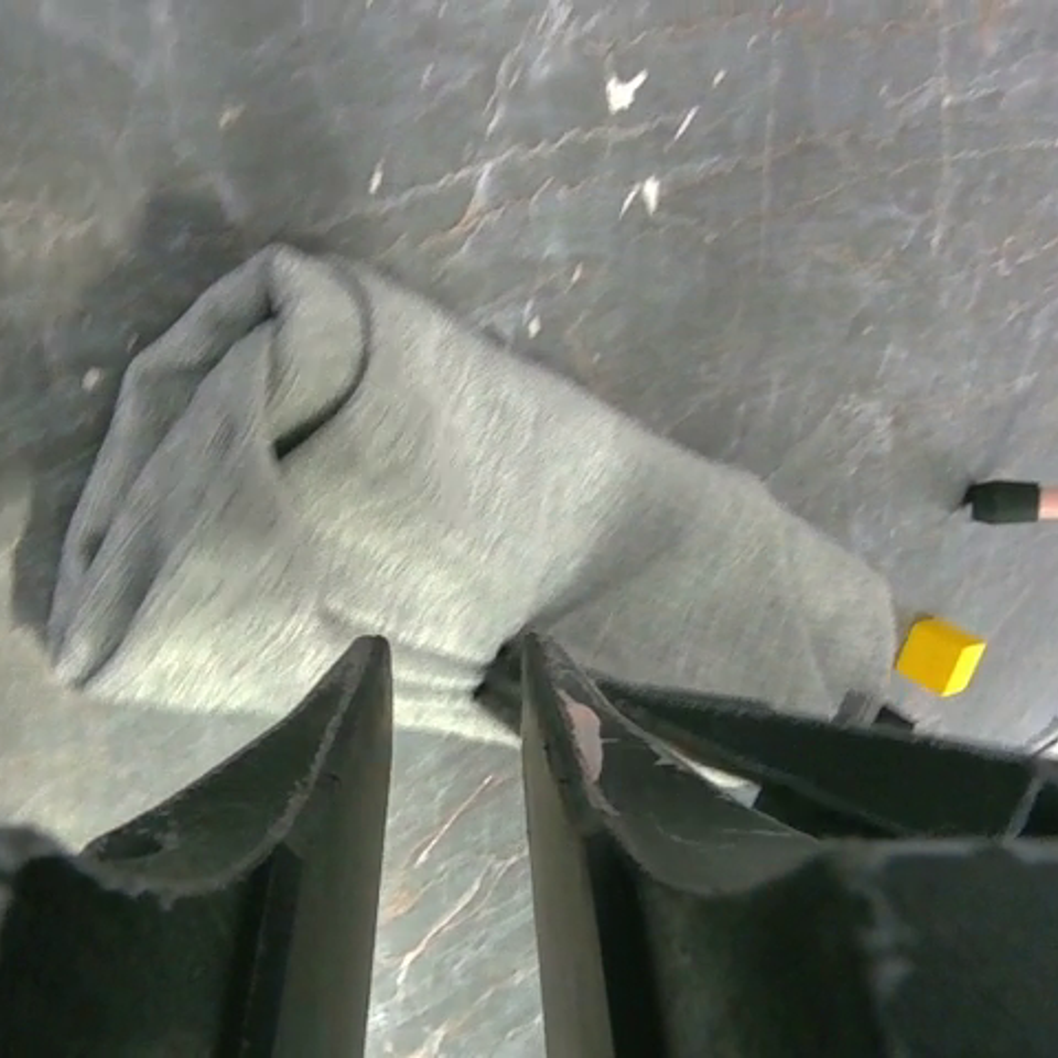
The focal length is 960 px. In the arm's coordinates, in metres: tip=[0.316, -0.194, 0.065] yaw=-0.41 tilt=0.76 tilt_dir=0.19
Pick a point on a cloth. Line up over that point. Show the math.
Cloth: at (362, 479)
Spot straight below the gripper: (314, 550)
Offset right in the picture ≈ 0.012 m
Offset up in the picture ≈ 0.011 m
Picture right, in the arm's axes = (cos(yaw), sin(yaw)) = (cos(-0.41), sin(-0.41)) = (0.917, -0.399)
Picture up, in the arm's axes = (-sin(yaw), cos(yaw)) = (0.399, 0.917)
Move = offset right · picture right + offset up · picture up = 0.012 · (0.917, -0.399) + 0.011 · (0.399, 0.917) = (0.015, 0.005) m
Target = tip + move = (0.316, -0.194) + (0.015, 0.005) = (0.331, -0.189) m
Length of the move = √(0.015² + 0.005²) = 0.016 m
Lined up before moving (within 0.02 m)? 0.016 < 0.02, so yes
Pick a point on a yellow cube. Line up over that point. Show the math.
Yellow cube: at (940, 655)
Spot straight below the gripper: (314, 550)
Offset right in the picture ≈ 0.315 m
Offset up in the picture ≈ -0.166 m
Picture right, in the arm's axes = (cos(yaw), sin(yaw)) = (cos(-0.41), sin(-0.41)) = (0.917, -0.399)
Picture up, in the arm's axes = (-sin(yaw), cos(yaw)) = (0.399, 0.917)
Move = offset right · picture right + offset up · picture up = 0.315 · (0.917, -0.399) + (-0.166) · (0.399, 0.917) = (0.223, -0.278) m
Target = tip + move = (0.316, -0.194) + (0.223, -0.278) = (0.539, -0.472) m
Length of the move = √(0.223² + (-0.278)²) = 0.356 m
Lined up before moving (within 0.02 m)? 0.356 ≥ 0.02, so no
